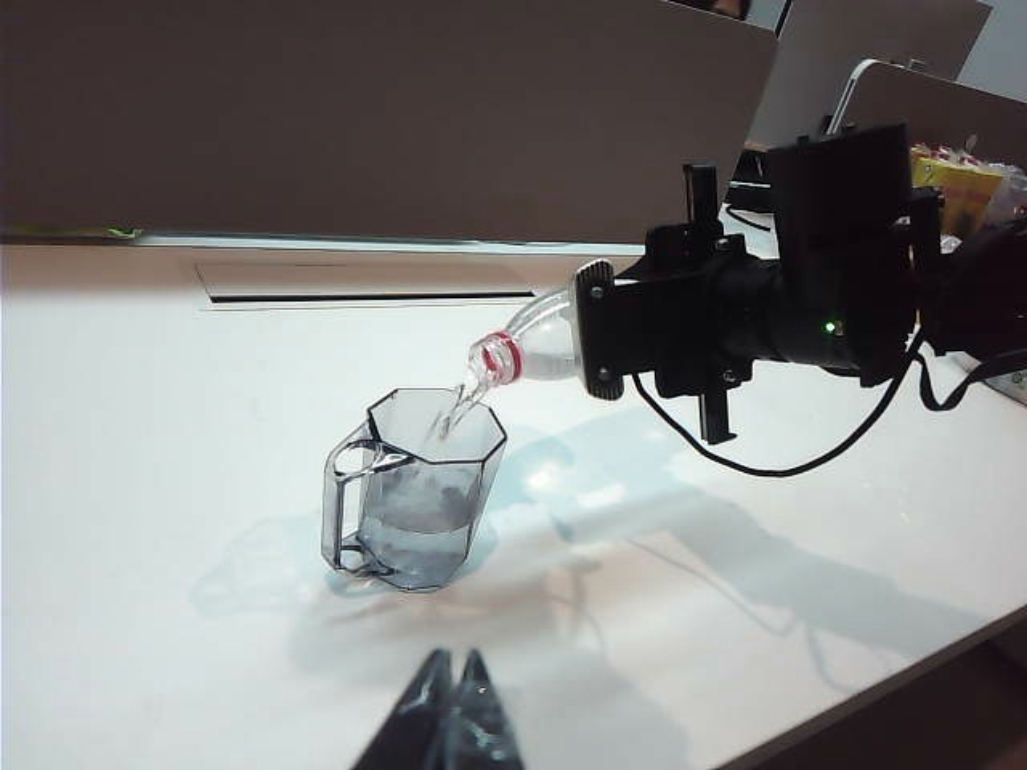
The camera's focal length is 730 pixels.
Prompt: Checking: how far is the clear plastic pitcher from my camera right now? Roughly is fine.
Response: Approx. 42 cm

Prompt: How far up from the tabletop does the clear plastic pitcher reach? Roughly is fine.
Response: Approx. 10 cm

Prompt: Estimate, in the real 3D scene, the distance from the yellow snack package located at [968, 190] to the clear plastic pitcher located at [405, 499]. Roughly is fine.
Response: Approx. 119 cm

